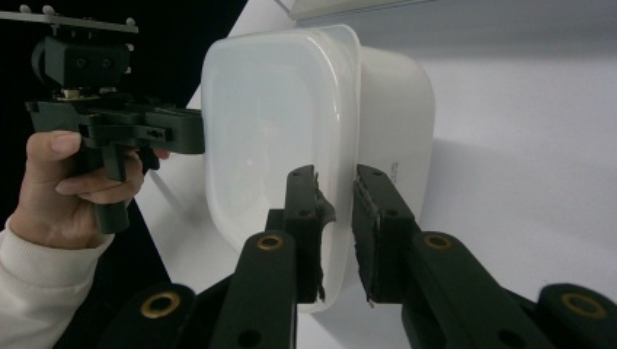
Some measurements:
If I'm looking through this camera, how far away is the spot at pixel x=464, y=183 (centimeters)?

15.8

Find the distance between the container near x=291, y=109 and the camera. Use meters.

0.126

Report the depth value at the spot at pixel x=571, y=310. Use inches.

2.1

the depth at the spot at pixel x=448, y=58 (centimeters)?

19.5

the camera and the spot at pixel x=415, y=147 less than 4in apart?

Nope.

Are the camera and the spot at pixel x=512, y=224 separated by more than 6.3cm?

Yep.

